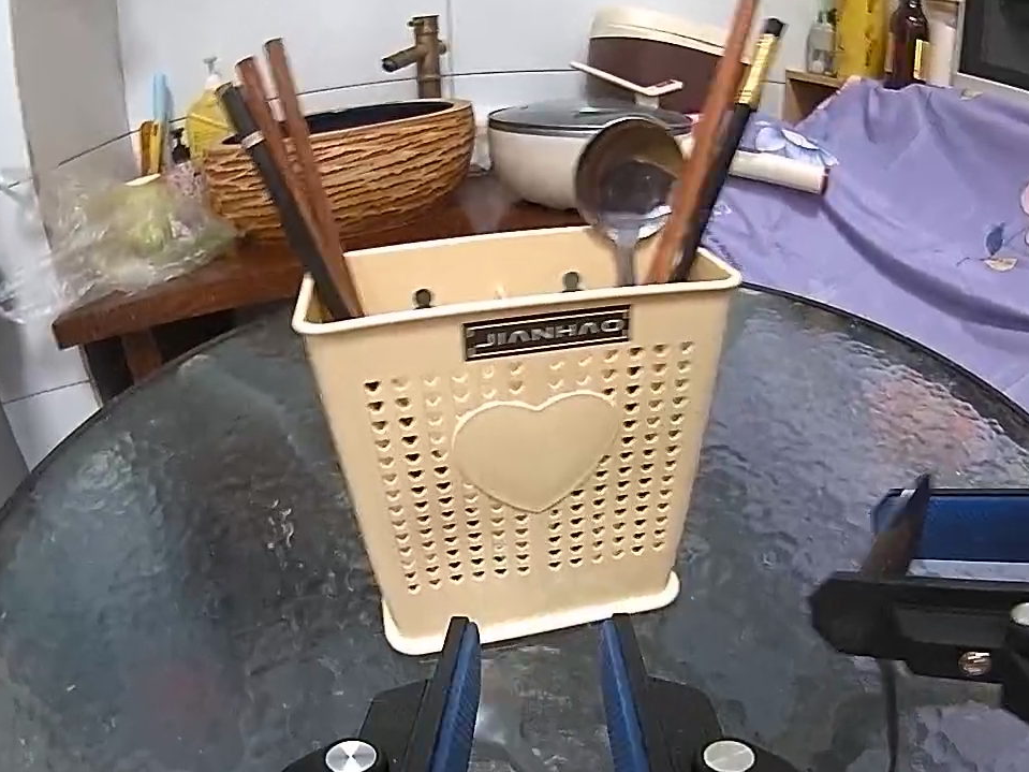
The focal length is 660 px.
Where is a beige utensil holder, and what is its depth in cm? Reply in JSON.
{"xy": [518, 426], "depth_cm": 21.5}
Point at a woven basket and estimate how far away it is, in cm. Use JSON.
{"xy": [386, 160], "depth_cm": 70.2}
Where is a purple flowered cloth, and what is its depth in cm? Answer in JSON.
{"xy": [976, 228], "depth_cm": 72.8}
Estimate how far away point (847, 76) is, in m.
1.00
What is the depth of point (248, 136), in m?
0.19
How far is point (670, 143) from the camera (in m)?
0.23
